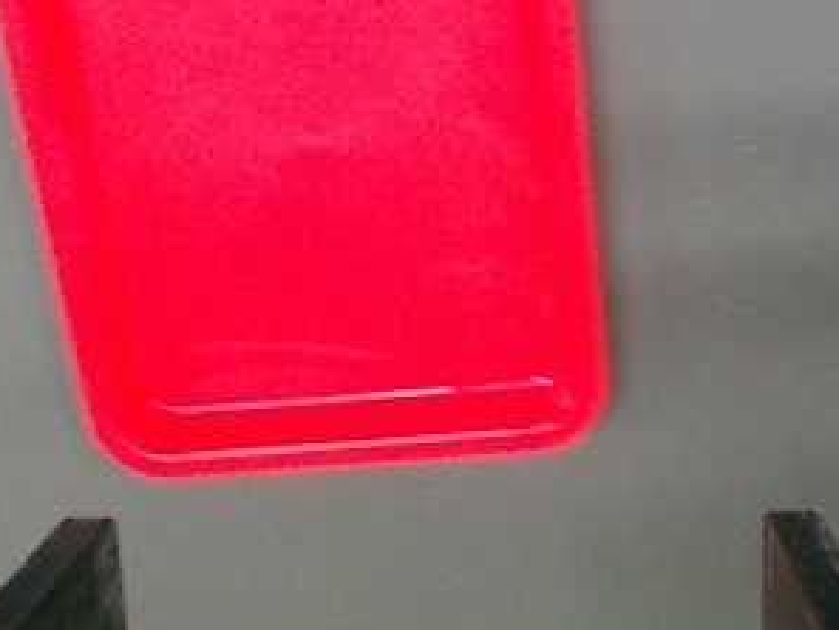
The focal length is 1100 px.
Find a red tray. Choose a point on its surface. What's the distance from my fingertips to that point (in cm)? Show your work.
Where the fingertips would meet: at (447, 587), depth ≈ 16.4 cm
Red tray: at (284, 9), depth ≈ 52.9 cm
Ahead = object depth − fingertip depth = 52.9 − 16.4 = 36.5 cm
Right of the fingertips ≈ -10.1 cm
Down from the fingertips ≈ -14.0 cm
Straight-line distance = √(ahead² + right² + down²) = √(36.5² + (-10.1)² + (-14.0)²) = 40.4 cm
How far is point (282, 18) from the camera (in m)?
0.530
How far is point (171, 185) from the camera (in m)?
0.554
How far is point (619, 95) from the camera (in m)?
0.537
